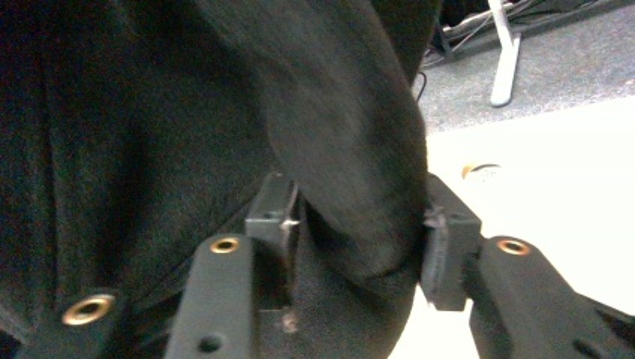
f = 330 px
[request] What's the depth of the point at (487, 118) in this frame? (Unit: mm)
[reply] 1352
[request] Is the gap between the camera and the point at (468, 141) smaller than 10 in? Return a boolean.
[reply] False
